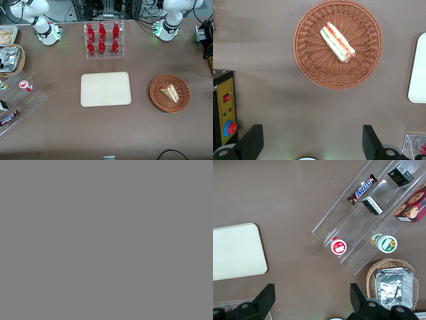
The estimated depth of the sandwich near column 337, row 42 from the camera is 50 cm.
Between the round reddish-brown wicker basket near column 308, row 54 and pixel column 248, row 127, the nearer to the camera turns out to be the round reddish-brown wicker basket near column 308, row 54.
From the lens, pixel column 228, row 103 is about 63 cm away.
In camera coordinates, the yellow panel near column 225, row 105 has a depth of 60 cm.
The Euclidean distance from the sandwich near column 337, row 42 to the round reddish-brown wicker basket near column 308, row 54 measures 14 cm.
Straight-line distance, pixel column 319, row 74 to the yellow panel near column 225, row 105: 34 cm.
The range from the camera to pixel column 339, row 141 is 71 cm.
